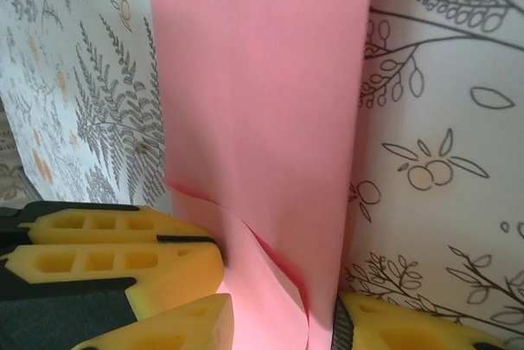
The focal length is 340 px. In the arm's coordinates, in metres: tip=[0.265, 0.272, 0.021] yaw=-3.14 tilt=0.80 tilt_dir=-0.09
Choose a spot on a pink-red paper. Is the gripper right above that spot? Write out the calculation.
Pink-red paper: pixel (260, 48)
Where the gripper would land: (302, 293)
Error right in the image ≈ -0.015 m
Error up in the image ≈ 0.067 m
Image right, in the arm's axes = (cos(yaw), sin(yaw)) = (cos(-3.14), sin(-3.14)) = (-1.000, -0.002)
Image up, in the arm's axes = (-sin(yaw), cos(yaw)) = (0.002, -1.000)
Move = error right × image right + error up × image up = -0.015 × (-1.000, -0.002) + 0.067 × (0.002, -1.000) = (0.015, -0.067) m
Target = tip + move = (0.265, 0.272) + (0.015, -0.067) = (0.280, 0.205) m
Length of the move = √(0.015² + (-0.067)²) = 0.069 m
Lined up (within 0.02 m)? 0.069 ≥ 0.02, so no
